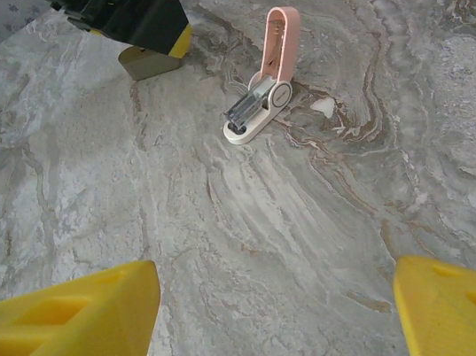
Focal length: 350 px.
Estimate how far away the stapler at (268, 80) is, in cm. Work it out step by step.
Real span ≈ 10.9 cm
Endpoints: (240, 144), (298, 13)
Span in pixels = √((298 − 240)² + (144 − 13)²) = 143 px
Depth = focal length × real span / span in pixels = 350 × 10.9 / 143 = 26.7 cm
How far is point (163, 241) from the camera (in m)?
0.251
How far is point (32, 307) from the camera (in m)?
0.068
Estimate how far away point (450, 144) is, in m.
0.231
